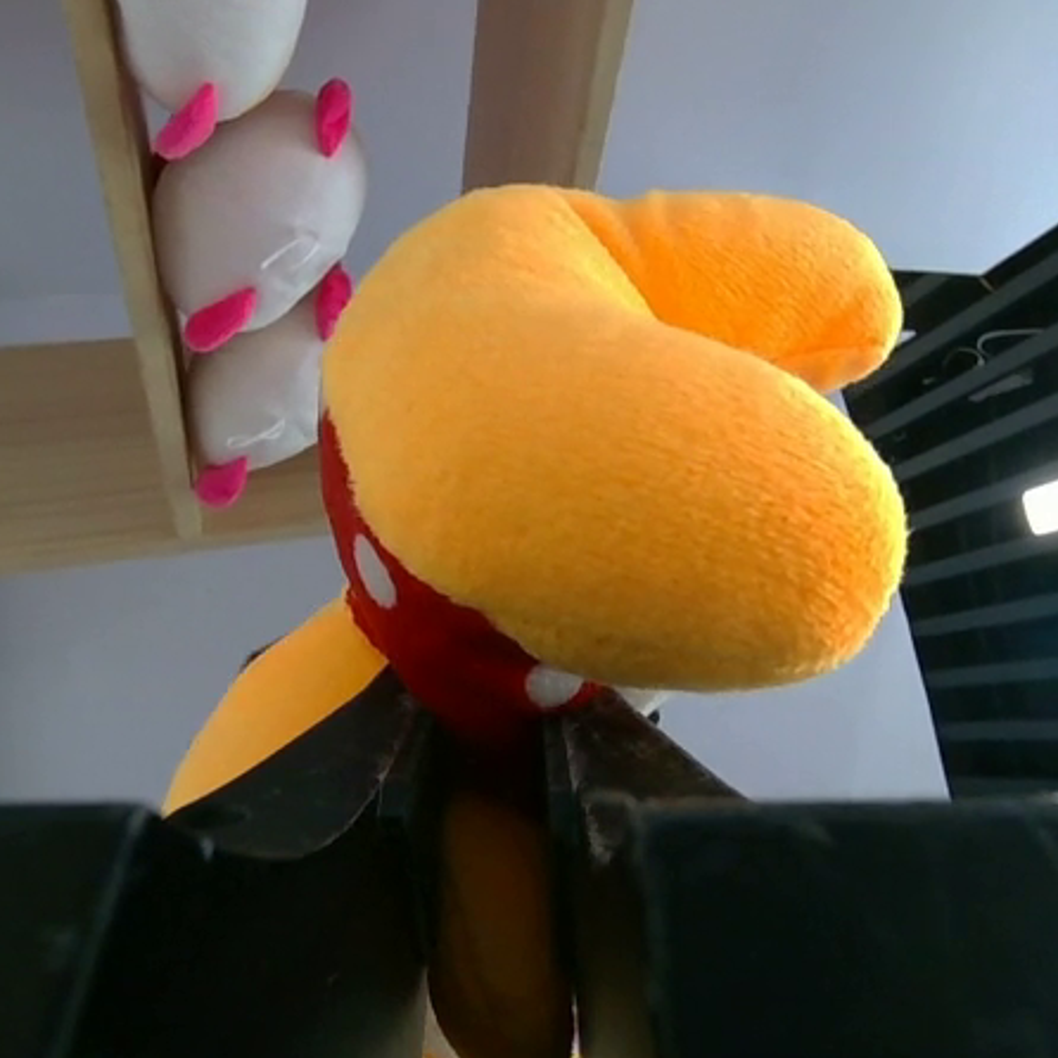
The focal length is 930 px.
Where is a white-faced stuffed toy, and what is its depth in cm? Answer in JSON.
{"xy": [255, 214], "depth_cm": 41.4}
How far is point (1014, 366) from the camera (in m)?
2.450
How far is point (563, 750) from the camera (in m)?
0.091
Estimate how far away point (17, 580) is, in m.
0.840
